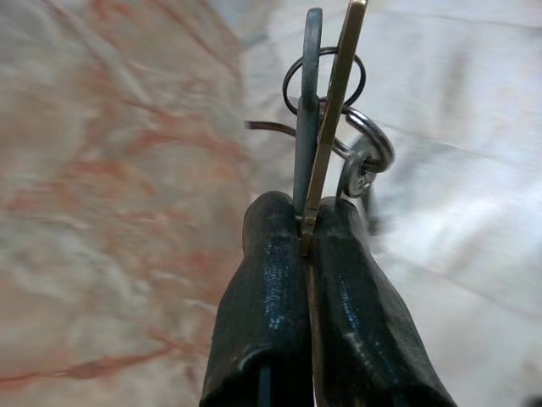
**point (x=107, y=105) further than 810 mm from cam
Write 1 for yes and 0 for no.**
0

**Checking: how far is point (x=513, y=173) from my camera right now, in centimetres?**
Roughly 68.3 cm.

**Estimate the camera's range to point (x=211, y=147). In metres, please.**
Roughly 0.595 m.

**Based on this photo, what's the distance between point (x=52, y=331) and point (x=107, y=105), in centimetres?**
Roughly 26.6 cm.

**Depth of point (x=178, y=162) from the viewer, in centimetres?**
Roughly 51.2 cm.

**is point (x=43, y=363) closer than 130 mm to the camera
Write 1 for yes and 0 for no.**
0

